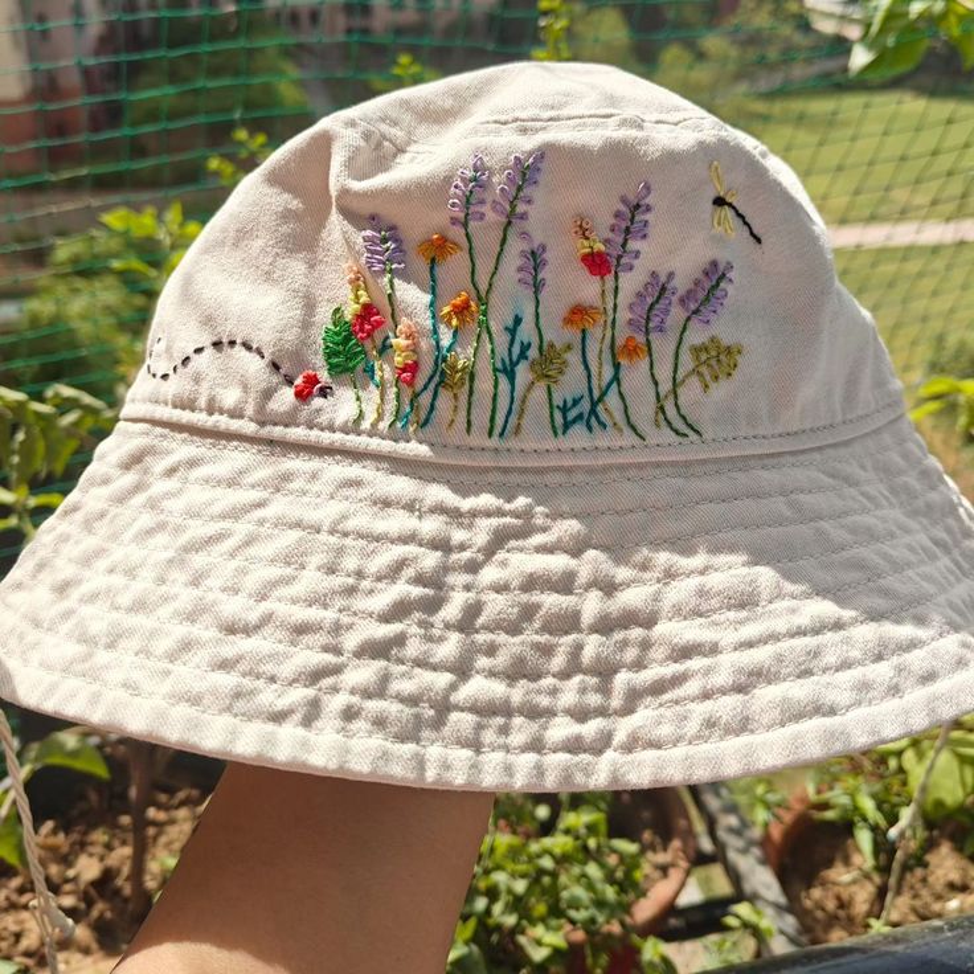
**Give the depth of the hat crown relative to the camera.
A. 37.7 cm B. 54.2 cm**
A. 37.7 cm

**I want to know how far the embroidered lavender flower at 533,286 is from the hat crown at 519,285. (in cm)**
0.4 cm

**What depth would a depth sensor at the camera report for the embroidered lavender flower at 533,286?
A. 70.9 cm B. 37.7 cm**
B. 37.7 cm

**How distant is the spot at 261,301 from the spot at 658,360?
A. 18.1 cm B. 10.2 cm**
B. 10.2 cm

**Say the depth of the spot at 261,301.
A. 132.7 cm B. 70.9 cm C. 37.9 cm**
C. 37.9 cm

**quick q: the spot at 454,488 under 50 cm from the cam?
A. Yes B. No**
A. Yes

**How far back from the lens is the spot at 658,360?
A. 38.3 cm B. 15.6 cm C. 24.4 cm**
A. 38.3 cm

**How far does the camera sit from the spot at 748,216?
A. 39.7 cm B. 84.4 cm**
A. 39.7 cm

